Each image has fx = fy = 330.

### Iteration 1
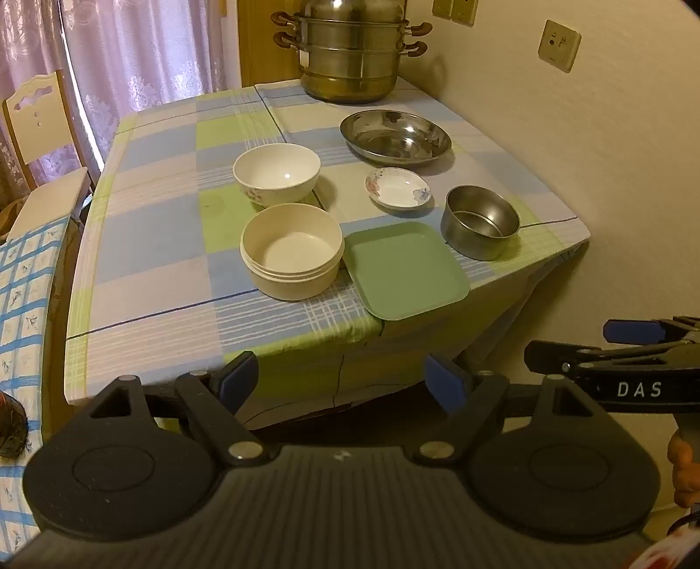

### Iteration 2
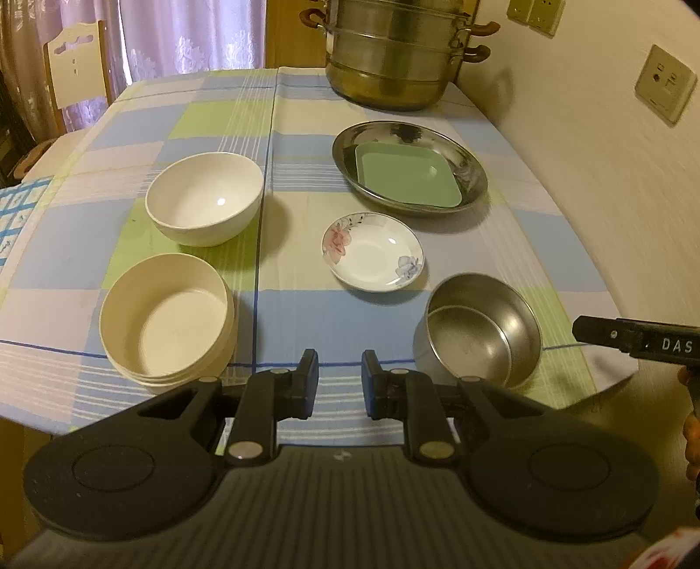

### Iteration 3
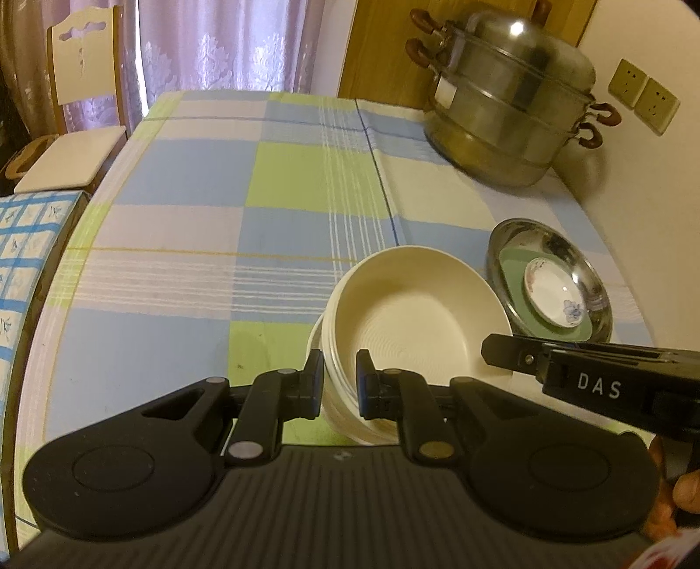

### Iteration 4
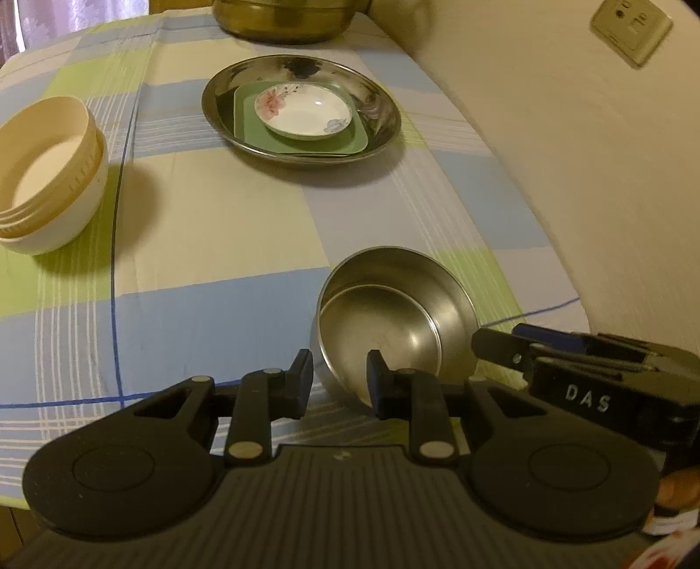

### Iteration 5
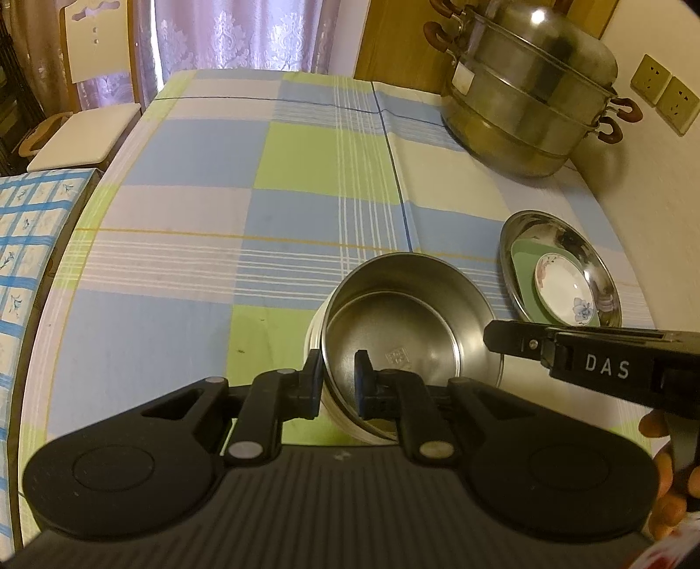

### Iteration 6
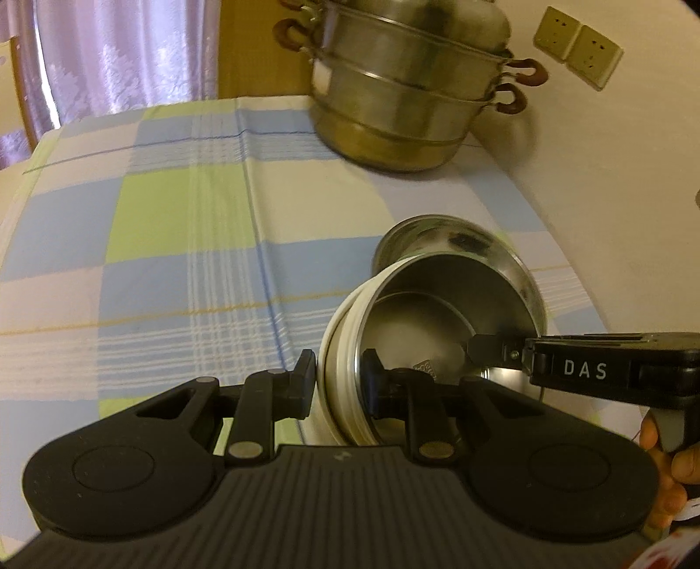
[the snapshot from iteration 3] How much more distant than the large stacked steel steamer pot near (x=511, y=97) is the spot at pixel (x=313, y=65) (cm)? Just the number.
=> 86.7
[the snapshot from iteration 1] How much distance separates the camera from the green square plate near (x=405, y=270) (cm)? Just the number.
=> 40.2
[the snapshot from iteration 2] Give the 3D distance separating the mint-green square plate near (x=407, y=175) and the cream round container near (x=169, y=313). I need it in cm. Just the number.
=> 34.9
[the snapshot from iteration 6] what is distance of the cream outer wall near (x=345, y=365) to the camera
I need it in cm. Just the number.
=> 12.8
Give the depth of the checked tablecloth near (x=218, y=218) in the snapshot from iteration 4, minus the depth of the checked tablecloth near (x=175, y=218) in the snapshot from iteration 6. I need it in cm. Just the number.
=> -8.6
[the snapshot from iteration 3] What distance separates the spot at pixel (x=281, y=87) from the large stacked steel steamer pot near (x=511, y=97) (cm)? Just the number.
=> 125.6
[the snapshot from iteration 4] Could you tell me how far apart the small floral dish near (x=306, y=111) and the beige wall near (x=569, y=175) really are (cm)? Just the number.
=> 32.7
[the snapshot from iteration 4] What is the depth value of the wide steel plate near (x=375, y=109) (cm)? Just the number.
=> 33.7
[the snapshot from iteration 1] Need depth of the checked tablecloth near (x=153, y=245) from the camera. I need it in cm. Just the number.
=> 40.9
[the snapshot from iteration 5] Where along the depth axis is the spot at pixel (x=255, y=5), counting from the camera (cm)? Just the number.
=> 99.4
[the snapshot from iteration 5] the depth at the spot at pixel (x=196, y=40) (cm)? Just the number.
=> 108.7
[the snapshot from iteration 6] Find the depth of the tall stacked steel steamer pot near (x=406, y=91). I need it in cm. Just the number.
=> 34.1
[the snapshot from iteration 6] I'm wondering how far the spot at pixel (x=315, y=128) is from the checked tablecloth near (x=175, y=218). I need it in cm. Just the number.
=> 24.9
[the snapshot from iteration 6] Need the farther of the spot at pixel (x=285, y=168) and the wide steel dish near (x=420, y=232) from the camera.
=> spot at pixel (x=285, y=168)
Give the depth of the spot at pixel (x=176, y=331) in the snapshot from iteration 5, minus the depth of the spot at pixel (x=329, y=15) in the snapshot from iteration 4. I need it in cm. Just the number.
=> -13.4
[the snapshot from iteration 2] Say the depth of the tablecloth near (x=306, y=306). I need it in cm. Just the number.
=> 30.4
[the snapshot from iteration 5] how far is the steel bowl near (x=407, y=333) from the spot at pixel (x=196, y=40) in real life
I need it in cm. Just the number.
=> 159.0
